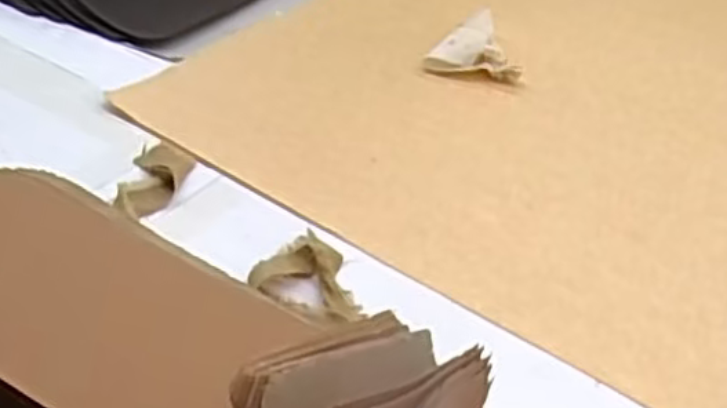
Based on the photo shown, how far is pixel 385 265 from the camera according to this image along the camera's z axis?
2.208ft

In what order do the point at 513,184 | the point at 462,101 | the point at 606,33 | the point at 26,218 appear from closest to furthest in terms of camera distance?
the point at 26,218, the point at 513,184, the point at 462,101, the point at 606,33

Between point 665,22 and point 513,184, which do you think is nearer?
point 513,184

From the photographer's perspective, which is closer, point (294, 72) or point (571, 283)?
point (571, 283)

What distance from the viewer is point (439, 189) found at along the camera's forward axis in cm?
74.6

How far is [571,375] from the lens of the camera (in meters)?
0.59

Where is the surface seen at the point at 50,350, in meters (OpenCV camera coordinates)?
(-0.160, 0.076, 0.470)

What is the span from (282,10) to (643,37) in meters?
0.38

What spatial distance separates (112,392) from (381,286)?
0.773 feet

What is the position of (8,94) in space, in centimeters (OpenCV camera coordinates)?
(-32.4, -9.9, 86.0)

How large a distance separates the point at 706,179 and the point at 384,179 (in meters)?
0.27

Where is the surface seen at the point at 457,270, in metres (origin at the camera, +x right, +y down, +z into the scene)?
(0.071, 0.050, 0.674)

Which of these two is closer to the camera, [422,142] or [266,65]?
[422,142]

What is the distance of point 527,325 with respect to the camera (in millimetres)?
627

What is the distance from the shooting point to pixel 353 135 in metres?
0.80

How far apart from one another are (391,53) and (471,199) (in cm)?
22.2

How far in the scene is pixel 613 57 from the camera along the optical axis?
90.0 cm

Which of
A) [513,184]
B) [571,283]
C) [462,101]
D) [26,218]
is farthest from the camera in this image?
[462,101]

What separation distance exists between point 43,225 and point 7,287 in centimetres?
4.3

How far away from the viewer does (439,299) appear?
2.115 feet

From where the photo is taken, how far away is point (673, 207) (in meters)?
0.72

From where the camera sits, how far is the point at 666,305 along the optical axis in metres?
0.64

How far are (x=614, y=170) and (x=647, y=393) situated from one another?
237 millimetres
